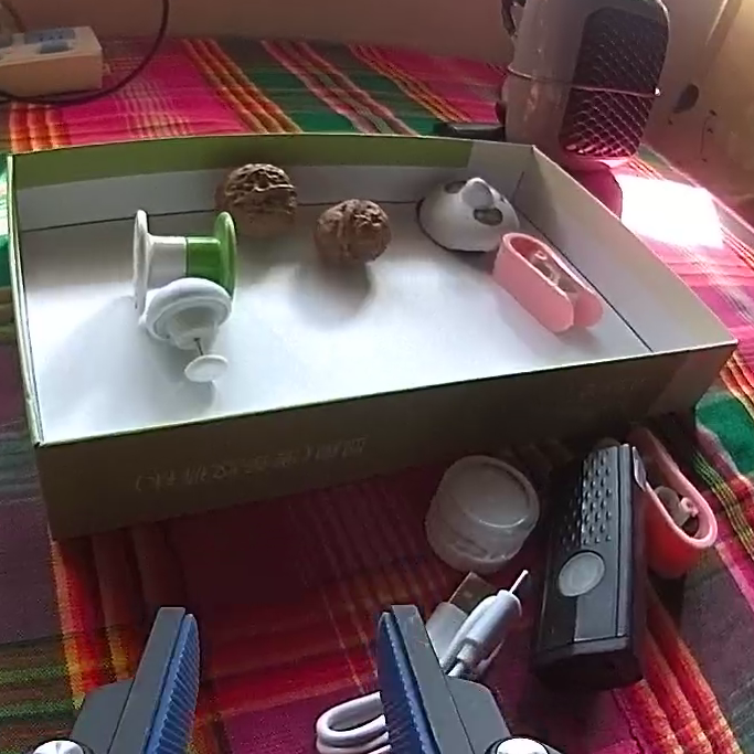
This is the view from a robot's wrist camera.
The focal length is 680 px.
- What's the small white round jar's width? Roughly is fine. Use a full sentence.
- The breadth of the small white round jar is about 0.03 metres.
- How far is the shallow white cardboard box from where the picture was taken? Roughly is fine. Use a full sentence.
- The z-distance from the camera to the shallow white cardboard box is 0.18 metres.
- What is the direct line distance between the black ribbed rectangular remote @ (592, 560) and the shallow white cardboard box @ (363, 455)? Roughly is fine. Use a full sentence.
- The black ribbed rectangular remote and the shallow white cardboard box are 0.06 metres apart.
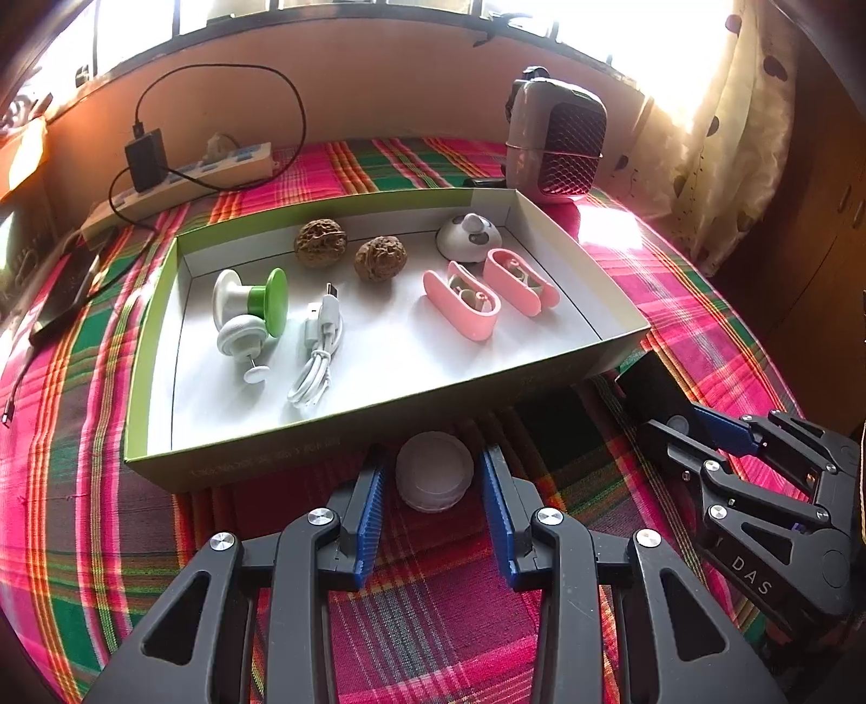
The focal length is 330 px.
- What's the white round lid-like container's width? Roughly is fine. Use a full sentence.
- The breadth of the white round lid-like container is about 0.03 metres.
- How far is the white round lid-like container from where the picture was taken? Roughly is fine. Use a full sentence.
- The z-distance from the camera to the white round lid-like container is 0.11 metres.
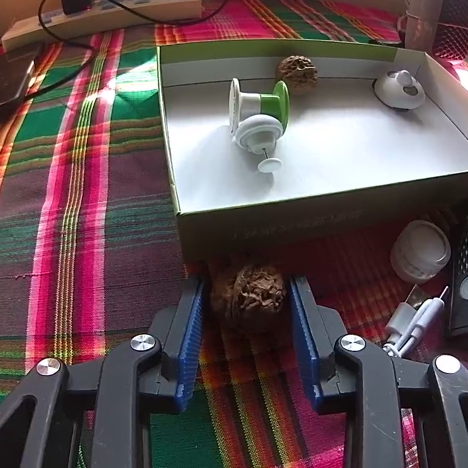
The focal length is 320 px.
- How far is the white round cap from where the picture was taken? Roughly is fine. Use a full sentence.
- The z-distance from the camera to the white round cap is 0.13 metres.
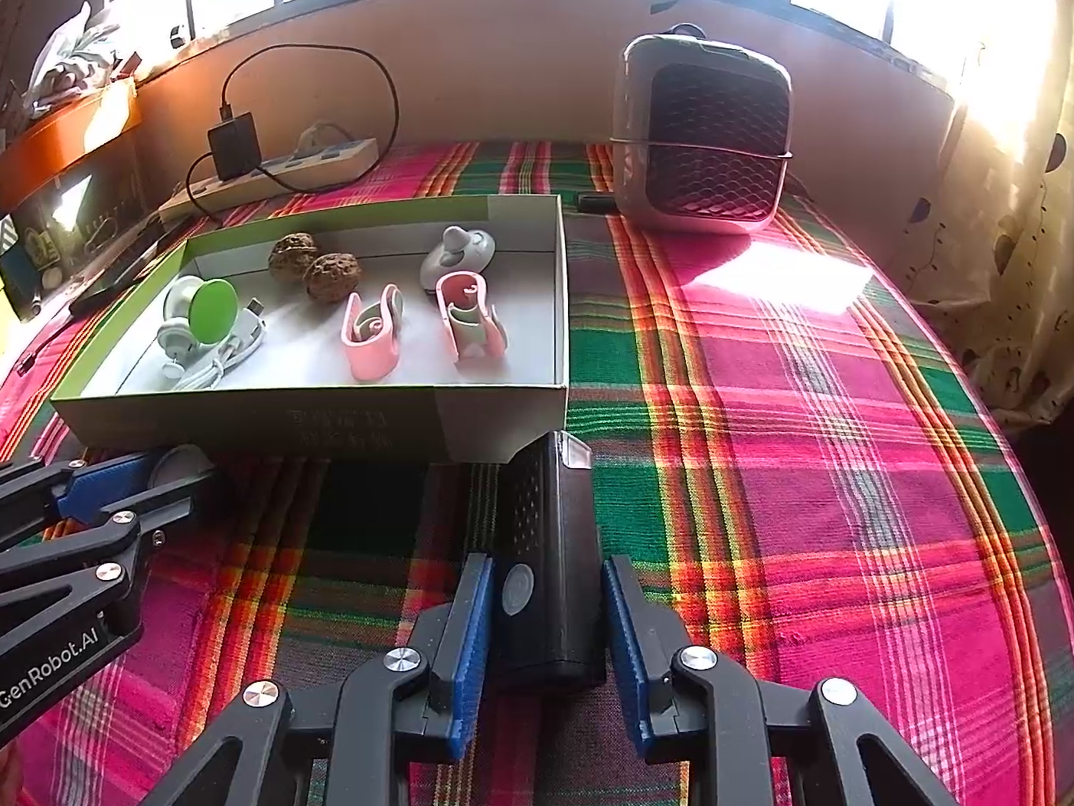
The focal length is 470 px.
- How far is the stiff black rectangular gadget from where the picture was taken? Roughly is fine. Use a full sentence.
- The z-distance from the camera to the stiff black rectangular gadget is 0.11 metres.
